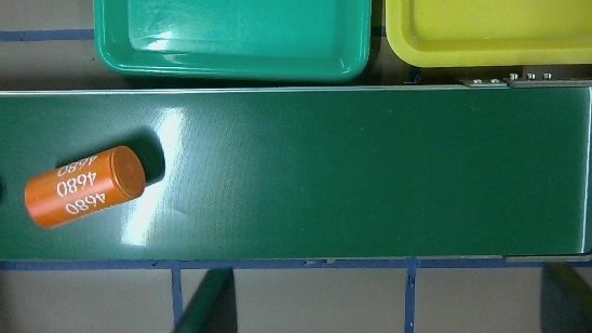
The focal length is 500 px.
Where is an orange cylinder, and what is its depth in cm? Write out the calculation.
Pixel: (102, 181)
Edge pixels: (27, 207), (141, 166)
Size in the image = √((141 - 27)² + (207 - 166)²) = 121 px
Actual size ≈ 9.9 cm
Distance from the camera = focal length × actual size / size in the image = 500 × 9.9 / 121 = 40.9 cm
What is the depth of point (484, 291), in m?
0.52
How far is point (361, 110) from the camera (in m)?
0.42
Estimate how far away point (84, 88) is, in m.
0.50
